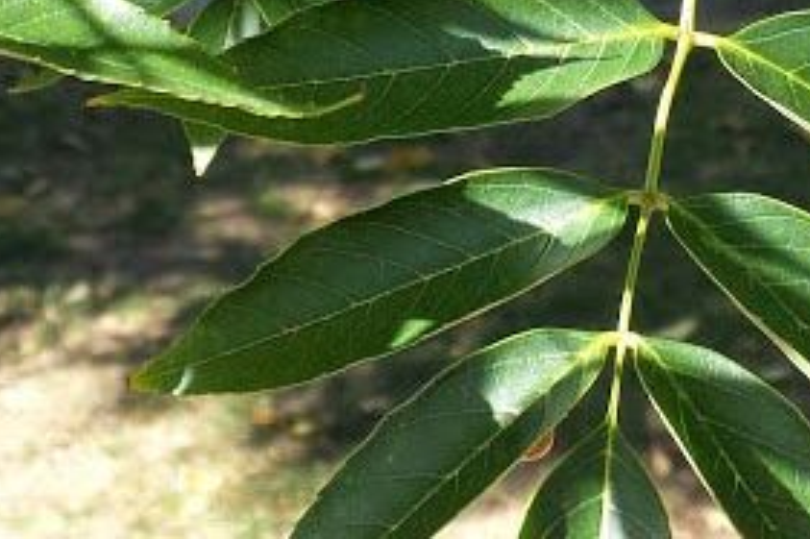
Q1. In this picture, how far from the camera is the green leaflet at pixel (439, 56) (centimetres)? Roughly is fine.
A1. 64

